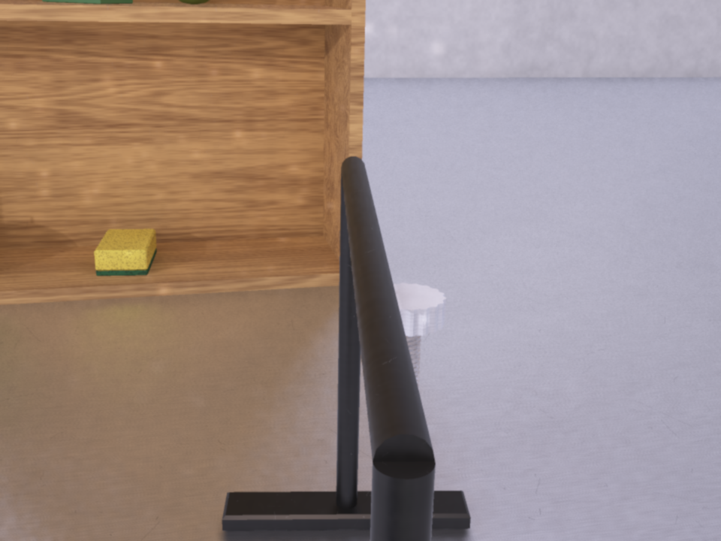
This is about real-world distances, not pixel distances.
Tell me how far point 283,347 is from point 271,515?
0.288 m

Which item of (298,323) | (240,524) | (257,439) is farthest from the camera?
(298,323)

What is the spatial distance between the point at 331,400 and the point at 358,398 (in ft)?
0.627

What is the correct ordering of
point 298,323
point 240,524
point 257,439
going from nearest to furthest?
point 240,524
point 257,439
point 298,323

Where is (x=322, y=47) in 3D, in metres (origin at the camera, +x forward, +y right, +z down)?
(1.039, -0.047, -0.277)

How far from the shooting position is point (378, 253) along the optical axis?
0.307 m

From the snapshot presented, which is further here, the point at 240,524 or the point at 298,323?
the point at 298,323

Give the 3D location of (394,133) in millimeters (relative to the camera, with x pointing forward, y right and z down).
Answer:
(1990, 81, -326)

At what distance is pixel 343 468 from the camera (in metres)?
0.535

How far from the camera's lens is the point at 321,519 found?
1.760ft

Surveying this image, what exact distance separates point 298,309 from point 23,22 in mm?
457

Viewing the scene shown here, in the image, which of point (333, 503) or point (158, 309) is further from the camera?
point (158, 309)

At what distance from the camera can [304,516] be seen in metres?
0.537

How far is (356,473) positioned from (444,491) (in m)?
0.068

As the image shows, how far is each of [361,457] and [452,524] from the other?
0.106 meters

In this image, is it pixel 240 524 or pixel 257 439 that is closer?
pixel 240 524

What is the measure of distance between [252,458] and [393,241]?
0.576 meters

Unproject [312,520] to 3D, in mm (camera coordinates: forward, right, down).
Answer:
(536, -31, 160)

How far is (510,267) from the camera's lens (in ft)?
3.475

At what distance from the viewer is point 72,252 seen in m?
1.029

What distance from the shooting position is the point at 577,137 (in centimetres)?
199.7

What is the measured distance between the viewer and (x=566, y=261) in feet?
3.558

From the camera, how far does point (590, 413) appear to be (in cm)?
69.8
